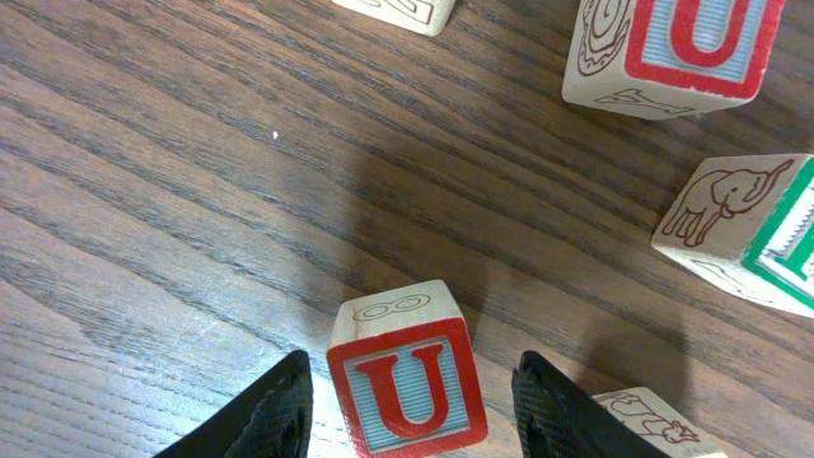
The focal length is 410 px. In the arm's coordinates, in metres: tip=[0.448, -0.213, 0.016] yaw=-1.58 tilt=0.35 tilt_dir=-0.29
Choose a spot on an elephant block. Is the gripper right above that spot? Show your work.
Elephant block: pixel (745, 229)
Spot straight below the gripper: (406, 375)
Error right in the image ≈ 0.075 m
Error up in the image ≈ 0.035 m
Image right, in the arm's axes = (cos(yaw), sin(yaw)) = (cos(-1.58), sin(-1.58)) = (-0.009, -1.000)
Image up, in the arm's axes = (-sin(yaw), cos(yaw)) = (1.000, -0.009)
Move = error right × image right + error up × image up = 0.075 × (-0.009, -1.000) + 0.035 × (1.000, -0.009) = (0.034, -0.075) m
Goal = tip + move = (0.448, -0.213) + (0.034, -0.075) = (0.482, -0.288) m
Distance to move = √(0.034² + (-0.075)²) = 0.082 m
Lined up (within 0.02 m)? 0.082 ≥ 0.02, so no
